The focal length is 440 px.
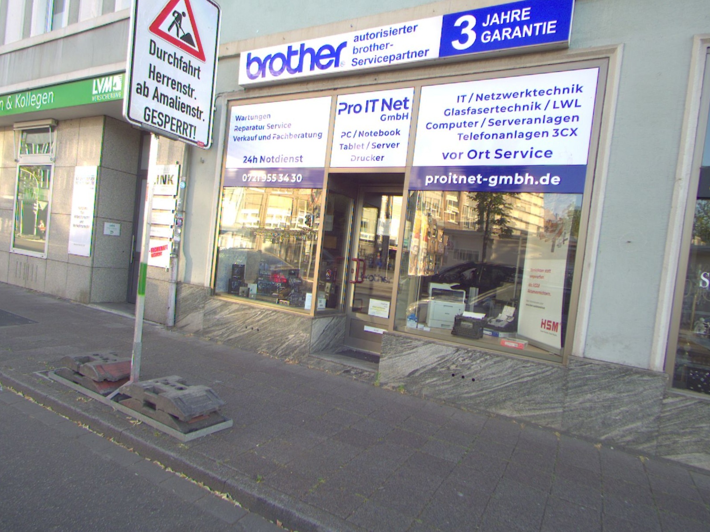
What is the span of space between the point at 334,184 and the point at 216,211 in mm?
1874

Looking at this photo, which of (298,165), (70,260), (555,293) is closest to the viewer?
(555,293)

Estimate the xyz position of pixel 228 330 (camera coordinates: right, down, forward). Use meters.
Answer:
(-1.74, 0.86, 5.94)

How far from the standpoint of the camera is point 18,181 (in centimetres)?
894

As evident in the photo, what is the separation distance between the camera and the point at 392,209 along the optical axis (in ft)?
38.3

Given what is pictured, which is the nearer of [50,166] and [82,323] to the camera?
[82,323]

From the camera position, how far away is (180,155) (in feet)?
21.6

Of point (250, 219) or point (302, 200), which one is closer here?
point (250, 219)

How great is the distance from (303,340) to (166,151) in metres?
3.75

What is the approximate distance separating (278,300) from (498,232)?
11.9 m

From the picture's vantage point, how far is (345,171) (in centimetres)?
525

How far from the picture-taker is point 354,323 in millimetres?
6038

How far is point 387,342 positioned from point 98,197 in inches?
234

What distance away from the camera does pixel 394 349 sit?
4773mm

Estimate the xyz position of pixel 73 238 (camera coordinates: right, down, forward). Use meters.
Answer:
(-5.15, -0.48, 7.82)

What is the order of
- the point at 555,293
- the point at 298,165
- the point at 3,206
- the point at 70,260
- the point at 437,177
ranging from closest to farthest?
the point at 555,293 < the point at 437,177 < the point at 298,165 < the point at 70,260 < the point at 3,206

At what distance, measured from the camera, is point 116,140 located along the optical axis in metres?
7.79

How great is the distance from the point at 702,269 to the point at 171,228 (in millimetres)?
6596

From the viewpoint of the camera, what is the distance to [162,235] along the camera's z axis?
6.68 metres

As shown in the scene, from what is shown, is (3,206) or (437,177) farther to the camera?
(3,206)

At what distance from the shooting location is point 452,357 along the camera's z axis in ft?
14.8

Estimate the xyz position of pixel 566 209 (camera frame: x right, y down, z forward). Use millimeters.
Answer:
(2074, -530, 4419)

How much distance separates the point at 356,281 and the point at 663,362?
342 centimetres
